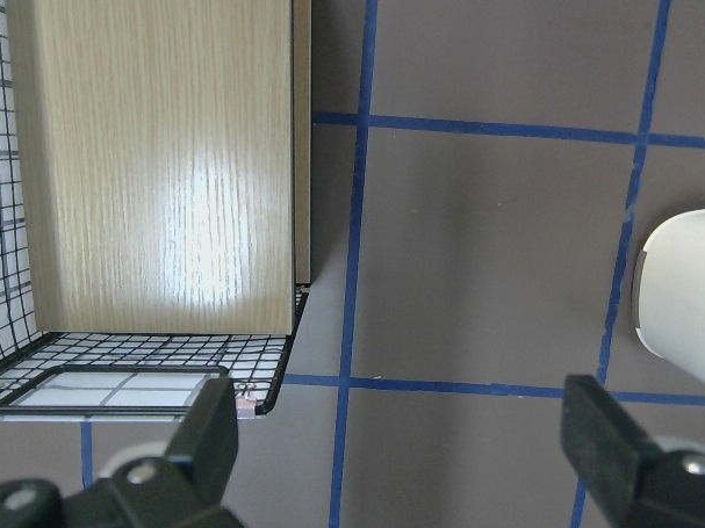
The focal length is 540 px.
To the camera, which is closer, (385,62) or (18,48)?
(18,48)

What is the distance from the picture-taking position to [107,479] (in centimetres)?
10.4

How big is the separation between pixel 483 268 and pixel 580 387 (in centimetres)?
35.4

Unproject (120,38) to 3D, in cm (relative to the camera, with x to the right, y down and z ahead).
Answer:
(-16.0, -15.5, 36.8)

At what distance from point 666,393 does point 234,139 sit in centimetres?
44.9

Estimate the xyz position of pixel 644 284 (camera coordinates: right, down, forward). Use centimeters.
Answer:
(25.6, 1.8, 47.1)

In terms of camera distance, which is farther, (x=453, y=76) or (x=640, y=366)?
(x=640, y=366)

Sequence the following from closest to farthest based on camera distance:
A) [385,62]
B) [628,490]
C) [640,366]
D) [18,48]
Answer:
1. [628,490]
2. [18,48]
3. [385,62]
4. [640,366]

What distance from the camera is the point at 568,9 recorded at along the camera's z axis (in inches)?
17.90

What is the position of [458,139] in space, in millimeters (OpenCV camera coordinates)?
(92, -109, 468)

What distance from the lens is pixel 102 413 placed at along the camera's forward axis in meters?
0.310

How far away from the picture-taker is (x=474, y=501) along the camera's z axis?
1.690 feet

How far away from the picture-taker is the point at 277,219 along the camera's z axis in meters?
0.402

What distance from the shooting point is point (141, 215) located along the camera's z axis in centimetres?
38.4

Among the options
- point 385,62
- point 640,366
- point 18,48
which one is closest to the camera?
point 18,48

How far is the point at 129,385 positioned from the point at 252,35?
0.252m

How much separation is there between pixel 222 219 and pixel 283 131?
79 mm

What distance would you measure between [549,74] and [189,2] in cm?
29.8

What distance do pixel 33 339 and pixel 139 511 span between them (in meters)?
0.400

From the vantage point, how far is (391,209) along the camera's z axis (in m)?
0.475

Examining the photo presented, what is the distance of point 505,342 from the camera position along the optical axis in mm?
494

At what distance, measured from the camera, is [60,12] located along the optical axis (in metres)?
0.365
